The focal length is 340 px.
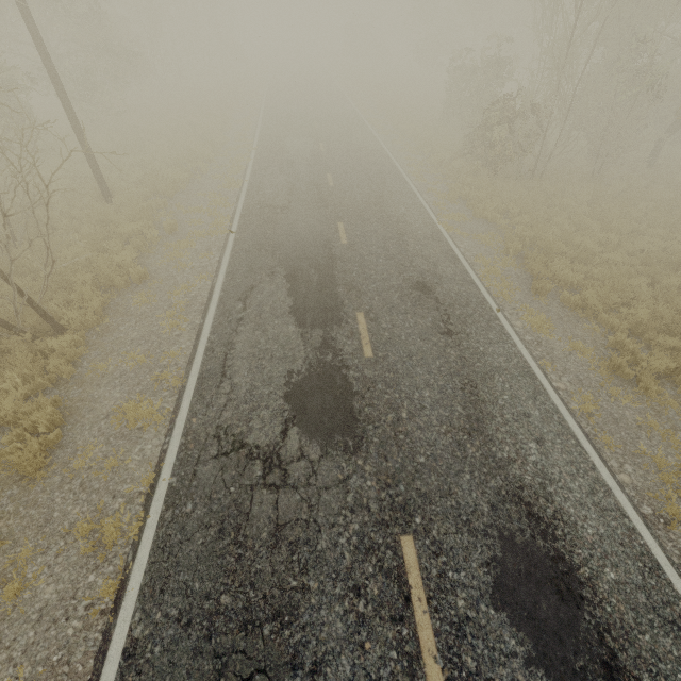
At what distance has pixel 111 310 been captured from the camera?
8.57 metres

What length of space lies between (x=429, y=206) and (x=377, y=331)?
8129mm

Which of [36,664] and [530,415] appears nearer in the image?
[36,664]

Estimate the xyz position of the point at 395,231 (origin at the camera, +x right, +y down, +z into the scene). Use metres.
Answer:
(1.88, -3.74, 11.68)

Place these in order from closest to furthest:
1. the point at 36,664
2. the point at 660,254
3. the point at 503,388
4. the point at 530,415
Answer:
the point at 36,664
the point at 530,415
the point at 503,388
the point at 660,254

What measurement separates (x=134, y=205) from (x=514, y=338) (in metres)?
12.7

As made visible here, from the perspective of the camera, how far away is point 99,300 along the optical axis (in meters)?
8.76

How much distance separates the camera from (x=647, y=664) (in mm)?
3998

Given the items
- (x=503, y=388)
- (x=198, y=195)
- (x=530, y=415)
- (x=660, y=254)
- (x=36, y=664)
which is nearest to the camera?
(x=36, y=664)

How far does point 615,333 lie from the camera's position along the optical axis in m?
8.27

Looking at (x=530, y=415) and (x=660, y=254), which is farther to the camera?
(x=660, y=254)

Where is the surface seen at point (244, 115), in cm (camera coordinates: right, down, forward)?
(-692, -1618, 2448)

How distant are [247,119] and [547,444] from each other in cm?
2635

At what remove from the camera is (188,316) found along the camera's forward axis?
27.8 feet

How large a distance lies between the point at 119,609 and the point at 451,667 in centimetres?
405

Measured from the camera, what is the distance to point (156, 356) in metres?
7.49

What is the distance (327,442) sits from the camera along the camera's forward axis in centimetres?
585

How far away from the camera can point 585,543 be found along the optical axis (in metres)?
4.91

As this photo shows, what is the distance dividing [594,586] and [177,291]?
32.9 ft

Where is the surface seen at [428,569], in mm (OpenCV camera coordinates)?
(1171, 3059, 4543)

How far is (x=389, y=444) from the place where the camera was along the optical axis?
5.85 m

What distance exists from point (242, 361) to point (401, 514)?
4258 mm

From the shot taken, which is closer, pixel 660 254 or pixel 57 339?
pixel 57 339
